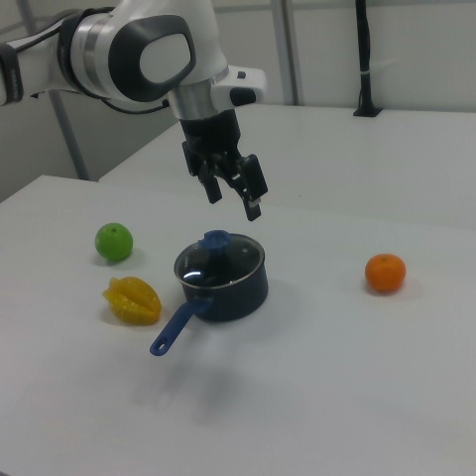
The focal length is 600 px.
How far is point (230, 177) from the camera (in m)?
0.832
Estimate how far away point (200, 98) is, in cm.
75.4
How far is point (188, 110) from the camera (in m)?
0.765
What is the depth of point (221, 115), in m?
0.793
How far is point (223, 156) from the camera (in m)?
0.819
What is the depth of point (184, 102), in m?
0.759
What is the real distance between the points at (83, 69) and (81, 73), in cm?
0.8
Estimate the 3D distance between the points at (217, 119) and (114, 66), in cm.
17.0
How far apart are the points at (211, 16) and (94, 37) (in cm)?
14.5
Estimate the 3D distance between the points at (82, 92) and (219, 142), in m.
0.180
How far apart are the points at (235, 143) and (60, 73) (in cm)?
23.4
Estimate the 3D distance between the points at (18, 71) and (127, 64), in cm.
12.9
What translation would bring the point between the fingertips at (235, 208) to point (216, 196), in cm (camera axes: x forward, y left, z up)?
2.5, 3.1, 2.0
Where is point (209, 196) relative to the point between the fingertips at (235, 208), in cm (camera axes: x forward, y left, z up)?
1.6, 4.0, 1.9
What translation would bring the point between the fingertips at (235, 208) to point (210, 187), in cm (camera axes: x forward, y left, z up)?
1.2, 3.8, 3.2
